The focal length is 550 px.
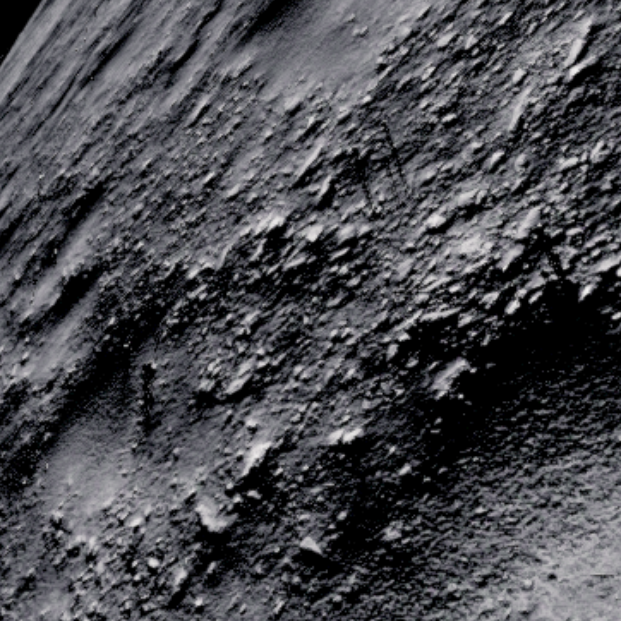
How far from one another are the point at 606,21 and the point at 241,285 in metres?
1.52

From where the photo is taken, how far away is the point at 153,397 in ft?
7.89

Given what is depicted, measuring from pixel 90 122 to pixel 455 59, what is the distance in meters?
4.79

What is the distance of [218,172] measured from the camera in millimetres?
3059

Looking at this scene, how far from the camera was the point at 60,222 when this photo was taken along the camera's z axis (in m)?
4.88

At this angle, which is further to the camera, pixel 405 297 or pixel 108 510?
pixel 108 510

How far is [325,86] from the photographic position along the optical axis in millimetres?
2667

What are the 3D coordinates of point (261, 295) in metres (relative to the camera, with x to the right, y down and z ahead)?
(-0.19, -0.05, 2.20)

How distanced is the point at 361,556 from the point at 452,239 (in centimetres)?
93

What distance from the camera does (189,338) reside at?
2.43 m

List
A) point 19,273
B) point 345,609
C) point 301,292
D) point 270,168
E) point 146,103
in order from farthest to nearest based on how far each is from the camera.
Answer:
point 19,273 → point 146,103 → point 270,168 → point 301,292 → point 345,609

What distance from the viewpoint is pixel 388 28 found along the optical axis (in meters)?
2.51

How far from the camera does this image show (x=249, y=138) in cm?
299

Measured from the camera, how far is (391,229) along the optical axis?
1.85m

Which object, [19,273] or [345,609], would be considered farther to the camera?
[19,273]

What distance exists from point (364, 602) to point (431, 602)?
0.60ft

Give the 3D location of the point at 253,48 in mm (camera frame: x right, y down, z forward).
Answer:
(-345, -1575, 3571)

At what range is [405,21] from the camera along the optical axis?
7.99 ft

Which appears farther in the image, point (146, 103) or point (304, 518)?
point (146, 103)

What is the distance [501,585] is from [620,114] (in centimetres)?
120

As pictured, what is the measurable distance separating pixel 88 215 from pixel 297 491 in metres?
3.52

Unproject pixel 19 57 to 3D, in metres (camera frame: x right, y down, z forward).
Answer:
(-11.30, -9.69, 23.04)

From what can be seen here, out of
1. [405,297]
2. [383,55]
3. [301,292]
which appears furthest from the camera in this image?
[383,55]
